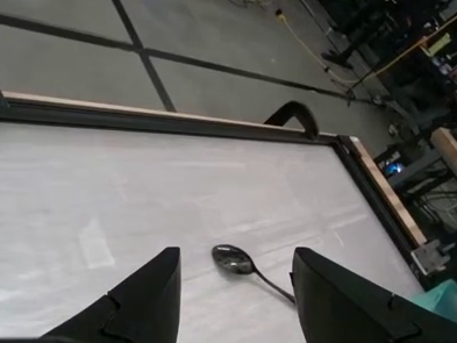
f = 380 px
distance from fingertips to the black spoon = 0.349 m
